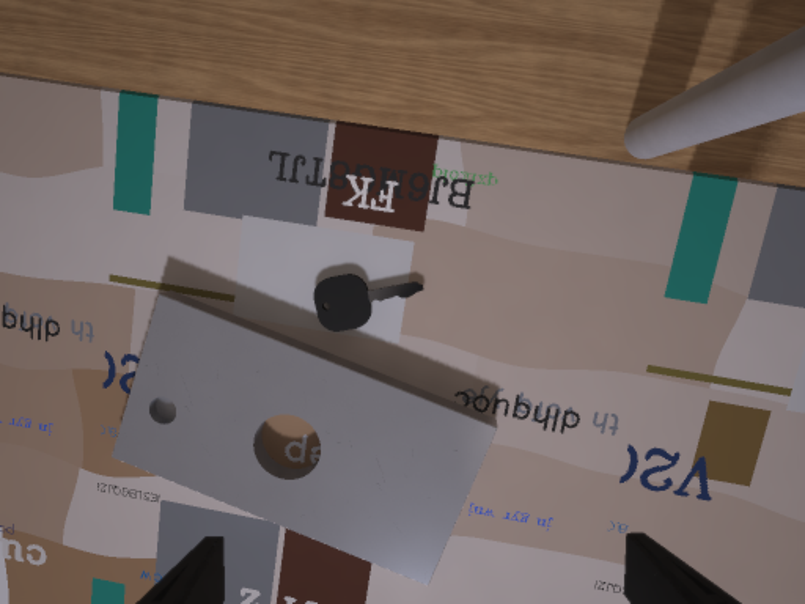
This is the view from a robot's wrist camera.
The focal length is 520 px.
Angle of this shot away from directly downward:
10 deg
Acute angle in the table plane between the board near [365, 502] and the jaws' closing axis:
20 deg
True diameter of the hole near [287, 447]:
1.4 inches
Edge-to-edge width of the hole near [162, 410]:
0.6 inches
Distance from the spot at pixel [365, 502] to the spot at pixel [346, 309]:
3.9 inches
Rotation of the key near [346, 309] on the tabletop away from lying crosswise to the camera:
12 deg
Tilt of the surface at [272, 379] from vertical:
90 deg
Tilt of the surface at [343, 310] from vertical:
90 deg
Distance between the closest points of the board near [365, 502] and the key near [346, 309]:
0.5 inches
